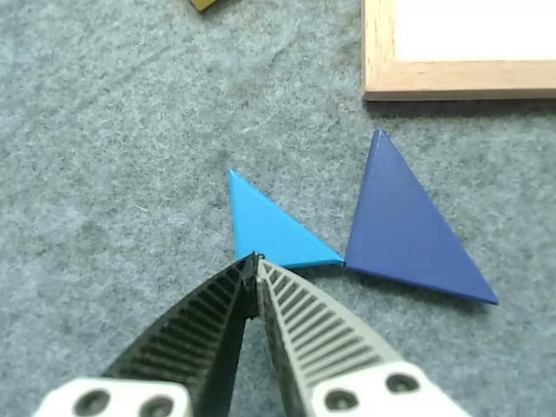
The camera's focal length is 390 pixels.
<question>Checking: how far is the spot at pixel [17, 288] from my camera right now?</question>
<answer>approx. 14.0 centimetres</answer>
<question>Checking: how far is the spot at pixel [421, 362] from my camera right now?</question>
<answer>approx. 12.8 centimetres</answer>
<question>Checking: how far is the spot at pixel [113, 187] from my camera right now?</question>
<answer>approx. 14.0 centimetres</answer>
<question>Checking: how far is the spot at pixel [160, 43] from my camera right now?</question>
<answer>approx. 14.3 centimetres</answer>
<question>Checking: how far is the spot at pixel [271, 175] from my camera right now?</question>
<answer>approx. 13.6 centimetres</answer>
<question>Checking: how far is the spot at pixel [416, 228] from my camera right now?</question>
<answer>approx. 12.2 centimetres</answer>
